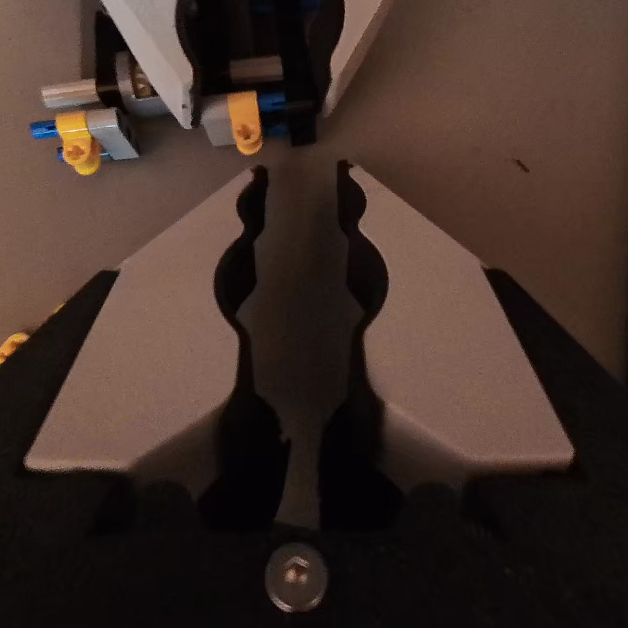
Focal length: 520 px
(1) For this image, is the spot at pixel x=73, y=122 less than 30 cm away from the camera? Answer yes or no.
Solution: yes
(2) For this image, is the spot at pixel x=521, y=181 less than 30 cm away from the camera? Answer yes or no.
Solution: yes
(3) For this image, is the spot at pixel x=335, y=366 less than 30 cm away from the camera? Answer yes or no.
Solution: yes
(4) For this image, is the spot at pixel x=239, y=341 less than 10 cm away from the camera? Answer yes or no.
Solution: yes
